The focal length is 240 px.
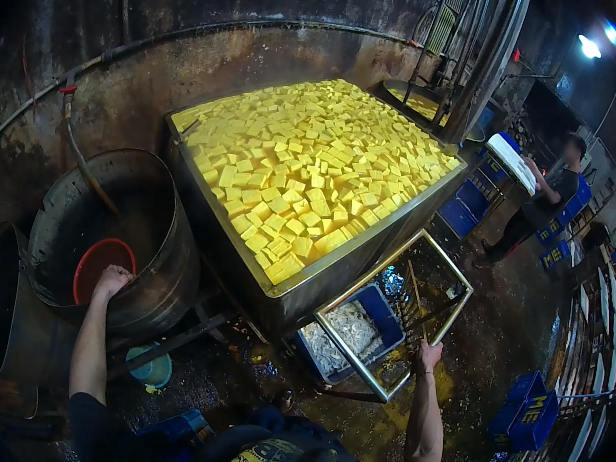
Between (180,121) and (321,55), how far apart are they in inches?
38.66

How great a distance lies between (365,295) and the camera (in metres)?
1.21

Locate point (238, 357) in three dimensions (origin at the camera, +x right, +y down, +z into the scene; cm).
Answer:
(-39.9, 73.0, 119.0)

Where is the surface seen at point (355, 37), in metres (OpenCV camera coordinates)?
(0.338, -1.349, 1.226)

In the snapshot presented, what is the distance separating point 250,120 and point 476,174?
90.08 inches

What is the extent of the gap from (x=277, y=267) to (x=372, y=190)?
0.45m

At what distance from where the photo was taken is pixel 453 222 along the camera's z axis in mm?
1786

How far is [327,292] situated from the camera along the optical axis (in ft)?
3.33

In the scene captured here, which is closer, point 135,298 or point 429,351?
point 135,298

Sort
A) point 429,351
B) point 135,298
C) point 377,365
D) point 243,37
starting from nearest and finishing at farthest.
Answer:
point 135,298
point 429,351
point 243,37
point 377,365

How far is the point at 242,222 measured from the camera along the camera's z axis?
667 mm

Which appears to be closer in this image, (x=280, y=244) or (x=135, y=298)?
(x=135, y=298)

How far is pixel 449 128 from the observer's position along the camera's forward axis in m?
1.15

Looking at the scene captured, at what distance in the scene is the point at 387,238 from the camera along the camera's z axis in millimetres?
1070

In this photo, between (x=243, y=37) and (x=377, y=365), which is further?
(x=377, y=365)

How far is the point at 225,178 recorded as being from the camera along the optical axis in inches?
29.72

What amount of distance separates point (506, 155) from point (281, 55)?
1.62 metres

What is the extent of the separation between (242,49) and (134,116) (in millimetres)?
650

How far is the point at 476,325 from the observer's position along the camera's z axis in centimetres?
150.1

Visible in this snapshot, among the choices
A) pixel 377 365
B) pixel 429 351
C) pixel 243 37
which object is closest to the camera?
pixel 429 351

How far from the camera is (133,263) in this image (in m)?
0.62

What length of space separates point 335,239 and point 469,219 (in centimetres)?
165.0

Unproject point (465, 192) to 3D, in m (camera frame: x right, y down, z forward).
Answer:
(1.446, -0.357, 1.812)
